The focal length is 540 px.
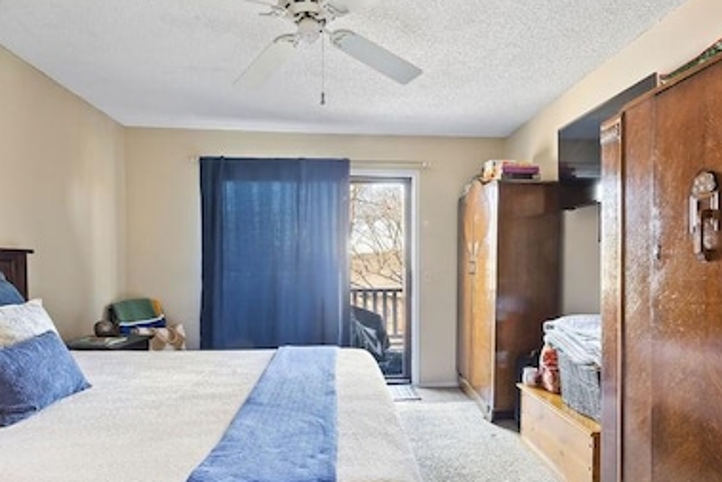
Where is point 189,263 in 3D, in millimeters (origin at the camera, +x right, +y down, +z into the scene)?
(-1541, 218, 5019)

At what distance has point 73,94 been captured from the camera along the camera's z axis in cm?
404

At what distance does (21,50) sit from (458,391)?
4071mm

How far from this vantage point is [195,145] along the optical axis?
16.5 feet

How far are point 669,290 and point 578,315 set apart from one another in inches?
74.7

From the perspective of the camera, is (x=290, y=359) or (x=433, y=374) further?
(x=433, y=374)

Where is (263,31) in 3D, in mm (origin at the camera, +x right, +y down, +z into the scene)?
(-487, -1073, 2856)

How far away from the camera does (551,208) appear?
3.98 m

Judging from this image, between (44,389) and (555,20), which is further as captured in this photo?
(555,20)

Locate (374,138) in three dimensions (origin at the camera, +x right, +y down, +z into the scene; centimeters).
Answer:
(14, -96, 510)

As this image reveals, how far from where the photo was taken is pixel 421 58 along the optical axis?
316 cm

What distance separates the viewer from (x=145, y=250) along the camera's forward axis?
196 inches

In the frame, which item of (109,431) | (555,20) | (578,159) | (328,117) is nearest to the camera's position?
(109,431)

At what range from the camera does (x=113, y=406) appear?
2.05 m

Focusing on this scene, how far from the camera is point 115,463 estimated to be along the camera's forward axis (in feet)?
4.82

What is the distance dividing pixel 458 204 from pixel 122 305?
3.06 metres

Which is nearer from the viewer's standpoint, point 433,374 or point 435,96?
point 435,96

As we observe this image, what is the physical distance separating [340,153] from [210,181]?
3.91 feet

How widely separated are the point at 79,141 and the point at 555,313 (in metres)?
3.75

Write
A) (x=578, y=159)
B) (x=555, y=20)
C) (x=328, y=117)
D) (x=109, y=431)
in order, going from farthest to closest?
(x=328, y=117)
(x=578, y=159)
(x=555, y=20)
(x=109, y=431)

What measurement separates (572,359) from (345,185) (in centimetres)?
267

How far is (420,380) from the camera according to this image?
5.06m

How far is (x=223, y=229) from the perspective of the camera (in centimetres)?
494
